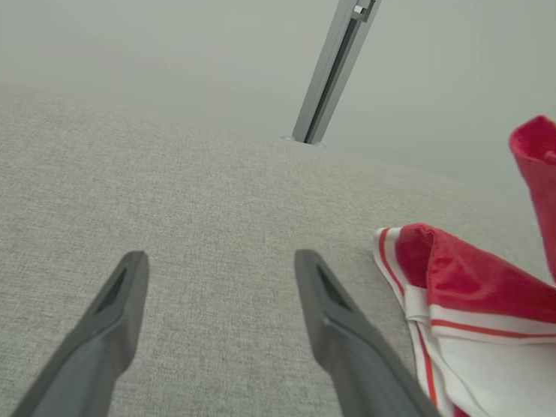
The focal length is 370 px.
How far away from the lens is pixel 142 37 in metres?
0.636

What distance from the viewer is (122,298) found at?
0.079 metres

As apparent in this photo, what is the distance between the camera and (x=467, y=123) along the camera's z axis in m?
0.788

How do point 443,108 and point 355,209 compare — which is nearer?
point 355,209

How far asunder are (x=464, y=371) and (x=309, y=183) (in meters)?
0.191

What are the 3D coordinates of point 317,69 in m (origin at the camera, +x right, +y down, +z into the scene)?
(0.073, -0.258, 0.712)

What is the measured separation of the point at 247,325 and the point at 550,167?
0.518 feet

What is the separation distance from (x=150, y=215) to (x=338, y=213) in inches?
5.89

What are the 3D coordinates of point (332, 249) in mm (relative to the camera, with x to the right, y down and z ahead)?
(37, 28, 258)

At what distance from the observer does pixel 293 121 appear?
766 mm

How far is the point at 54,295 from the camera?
0.164m

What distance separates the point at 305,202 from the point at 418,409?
9.67 inches

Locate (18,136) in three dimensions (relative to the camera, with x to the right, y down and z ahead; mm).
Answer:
(-205, -59, 270)

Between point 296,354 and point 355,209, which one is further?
point 355,209

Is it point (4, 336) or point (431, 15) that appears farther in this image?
point (431, 15)

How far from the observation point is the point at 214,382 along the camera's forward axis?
0.516 ft

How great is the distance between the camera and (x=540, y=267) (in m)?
0.322

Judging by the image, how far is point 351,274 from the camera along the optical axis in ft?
0.799

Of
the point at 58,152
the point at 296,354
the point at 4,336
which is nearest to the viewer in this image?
the point at 4,336

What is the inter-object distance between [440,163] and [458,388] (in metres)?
0.724

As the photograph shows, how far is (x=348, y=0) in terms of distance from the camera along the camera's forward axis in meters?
0.655

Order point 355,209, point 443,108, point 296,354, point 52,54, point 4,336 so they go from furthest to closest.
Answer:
point 443,108, point 52,54, point 355,209, point 296,354, point 4,336

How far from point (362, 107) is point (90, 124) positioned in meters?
0.565
